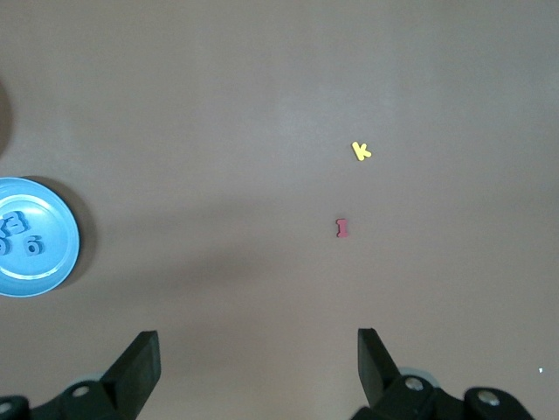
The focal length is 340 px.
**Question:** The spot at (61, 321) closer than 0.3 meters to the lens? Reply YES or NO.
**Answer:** NO.

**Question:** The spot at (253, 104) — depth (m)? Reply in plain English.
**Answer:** The spot at (253, 104) appears at a camera distance of 0.553 meters.

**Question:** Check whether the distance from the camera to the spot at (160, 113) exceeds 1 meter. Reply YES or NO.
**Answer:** NO.

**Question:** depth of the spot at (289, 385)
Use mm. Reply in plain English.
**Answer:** The spot at (289, 385) lies at roughly 630 millimeters from the camera.

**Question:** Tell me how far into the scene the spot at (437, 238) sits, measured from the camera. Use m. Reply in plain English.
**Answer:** From the viewpoint of this photo, the spot at (437, 238) is 0.601 meters away.

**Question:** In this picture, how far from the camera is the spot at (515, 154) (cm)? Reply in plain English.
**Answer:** The estimated depth of the spot at (515, 154) from the camera is 58.6 centimeters.

